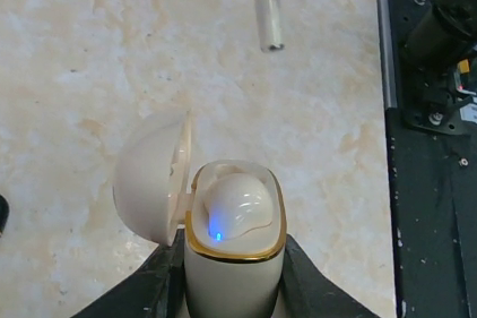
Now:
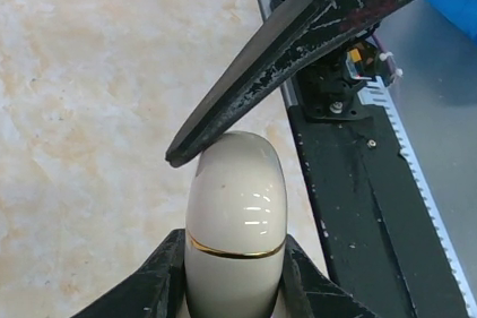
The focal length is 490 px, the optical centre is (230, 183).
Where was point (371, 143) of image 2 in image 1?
[463, 161]
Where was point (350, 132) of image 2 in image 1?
[444, 147]
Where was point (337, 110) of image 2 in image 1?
[436, 121]
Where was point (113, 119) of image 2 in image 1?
[217, 88]
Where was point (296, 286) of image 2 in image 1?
on the gripper
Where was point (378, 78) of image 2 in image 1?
out of view
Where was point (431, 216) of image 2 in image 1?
out of view
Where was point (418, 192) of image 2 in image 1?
out of view
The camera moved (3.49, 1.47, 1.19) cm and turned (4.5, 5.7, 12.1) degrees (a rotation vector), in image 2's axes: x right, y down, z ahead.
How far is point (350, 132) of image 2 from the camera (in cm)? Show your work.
In image 1: (444, 147)
Lens distortion: small
Corrected for the turn = (444, 147) rotated by (-4.5, -5.7, -12.1) degrees = (380, 149)
Disparity in x = 380 - 350 = 30 px
Pixels from centre = 380 - 230 = 150 px
Depth = (focal length * move right - pixels from centre * move ahead) / disparity = (490 * 3.49 - 150 * 1.19) / 30 = (1710.1 - 178.5) / 30 = 1531.6 / 30 = 51.1 cm
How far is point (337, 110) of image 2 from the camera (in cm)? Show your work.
In image 1: (436, 121)
Lens distortion: small
Corrected for the turn = (436, 121) rotated by (-4.5, -5.7, -12.1) degrees = (367, 126)
Disparity in x = 367 - 337 = 30 px
Pixels from centre = 367 - 230 = 137 px
Depth = (focal length * move right - pixels from centre * move ahead) / disparity = (490 * 3.49 - 137 * 1.19) / 30 = (1710.1 - 163.03) / 30 = 1547.07 / 30 = 51.6 cm
